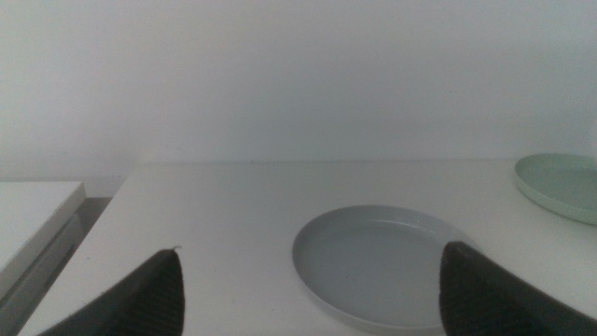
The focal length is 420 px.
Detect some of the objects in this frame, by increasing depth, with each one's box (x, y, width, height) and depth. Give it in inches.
- gray plate: [293, 205, 183, 130], 15.9 in
- green plate: [515, 154, 82, 71], 22.6 in

